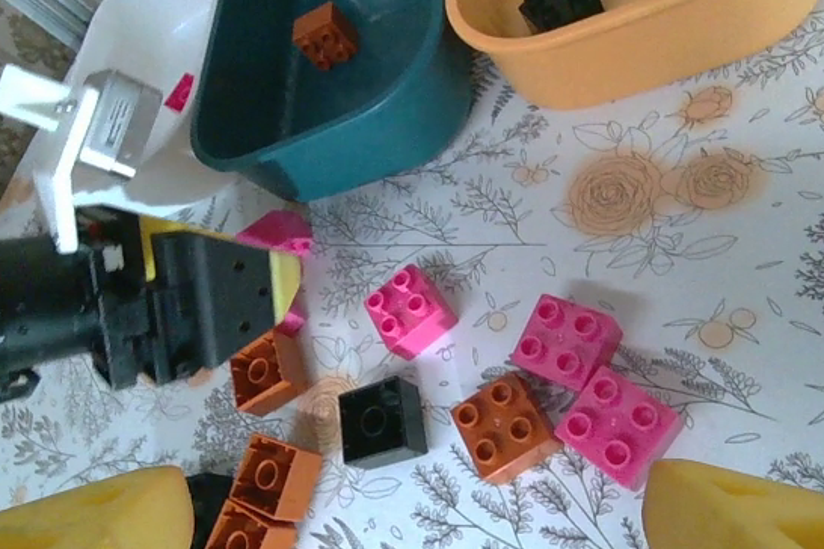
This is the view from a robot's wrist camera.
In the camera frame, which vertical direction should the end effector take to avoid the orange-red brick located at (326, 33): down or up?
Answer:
Down
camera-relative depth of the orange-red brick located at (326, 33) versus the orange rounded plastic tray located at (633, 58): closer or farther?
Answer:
Farther
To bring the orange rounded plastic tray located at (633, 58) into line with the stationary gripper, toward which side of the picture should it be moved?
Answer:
Left
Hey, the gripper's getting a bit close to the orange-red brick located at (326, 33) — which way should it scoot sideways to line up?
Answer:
Left
